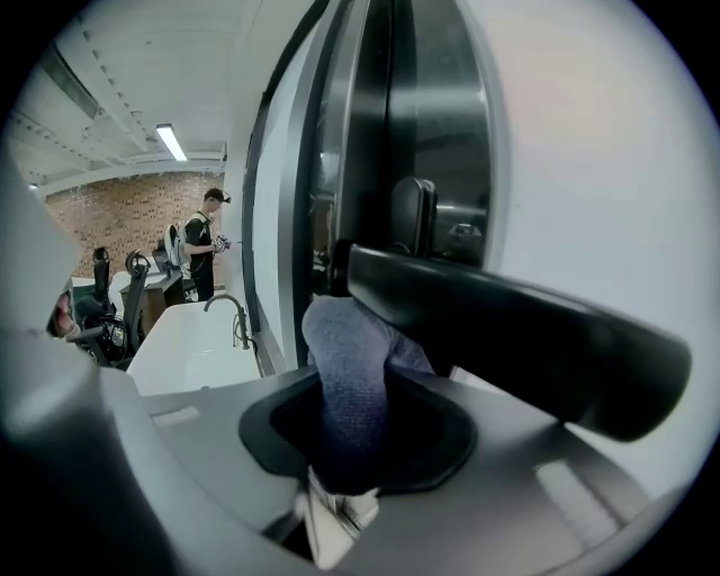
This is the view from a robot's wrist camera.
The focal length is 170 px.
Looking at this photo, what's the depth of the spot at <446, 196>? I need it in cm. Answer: 8.1 cm
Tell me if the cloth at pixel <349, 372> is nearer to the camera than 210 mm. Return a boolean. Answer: True
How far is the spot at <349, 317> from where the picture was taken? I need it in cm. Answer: 9.9 cm
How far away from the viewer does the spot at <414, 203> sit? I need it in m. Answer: 0.088 m
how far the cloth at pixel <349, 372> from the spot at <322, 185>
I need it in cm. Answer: 12.5 cm
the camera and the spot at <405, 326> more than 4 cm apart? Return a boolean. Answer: True
